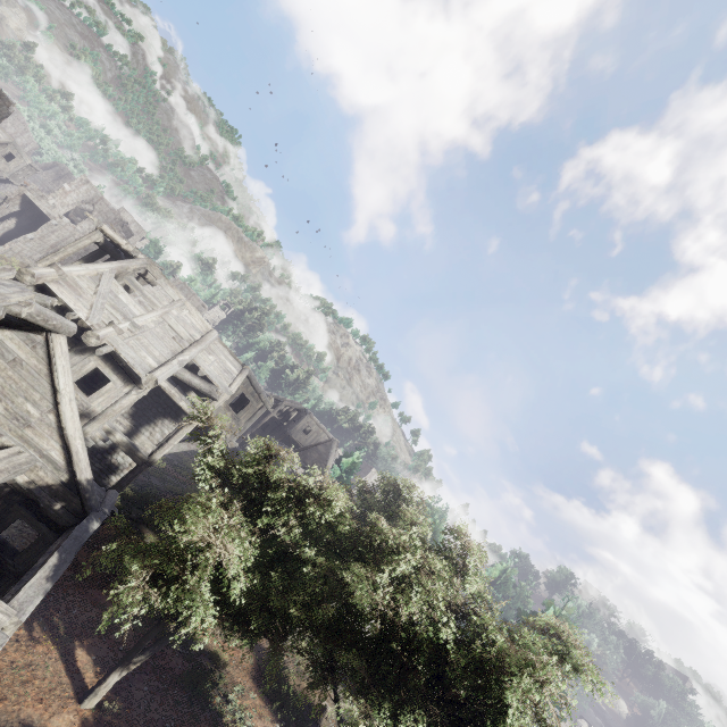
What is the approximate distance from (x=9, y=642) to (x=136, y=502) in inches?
397

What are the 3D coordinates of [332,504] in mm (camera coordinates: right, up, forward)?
(-821, -3717, 9555)

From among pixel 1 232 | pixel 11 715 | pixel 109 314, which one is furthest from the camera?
pixel 1 232

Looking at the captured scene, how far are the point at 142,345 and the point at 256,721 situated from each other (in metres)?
13.3

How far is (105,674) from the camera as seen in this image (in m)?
9.80

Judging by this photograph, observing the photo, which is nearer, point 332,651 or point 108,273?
point 332,651

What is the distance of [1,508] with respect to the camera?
366 inches

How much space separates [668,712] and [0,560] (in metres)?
107

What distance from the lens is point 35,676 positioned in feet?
28.6

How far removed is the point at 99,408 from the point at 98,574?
20.1 feet

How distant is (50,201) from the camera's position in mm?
38562

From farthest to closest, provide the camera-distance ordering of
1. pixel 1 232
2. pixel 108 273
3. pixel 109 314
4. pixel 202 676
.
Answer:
pixel 1 232 → pixel 108 273 → pixel 109 314 → pixel 202 676

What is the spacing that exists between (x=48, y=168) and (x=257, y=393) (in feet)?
287

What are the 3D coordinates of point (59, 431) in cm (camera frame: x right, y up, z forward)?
(-807, -180, 966)

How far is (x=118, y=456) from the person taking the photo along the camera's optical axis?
17156mm

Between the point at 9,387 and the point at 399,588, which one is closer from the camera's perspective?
the point at 399,588

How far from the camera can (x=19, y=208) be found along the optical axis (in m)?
36.4

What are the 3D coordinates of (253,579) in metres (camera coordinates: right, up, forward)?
(-2.54, -5.01, 8.42)

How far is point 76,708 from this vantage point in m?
8.59

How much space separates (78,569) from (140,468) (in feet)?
12.9

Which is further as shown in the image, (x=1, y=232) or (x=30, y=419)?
(x=1, y=232)

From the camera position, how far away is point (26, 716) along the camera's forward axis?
789 cm

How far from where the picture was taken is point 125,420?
17.2 m
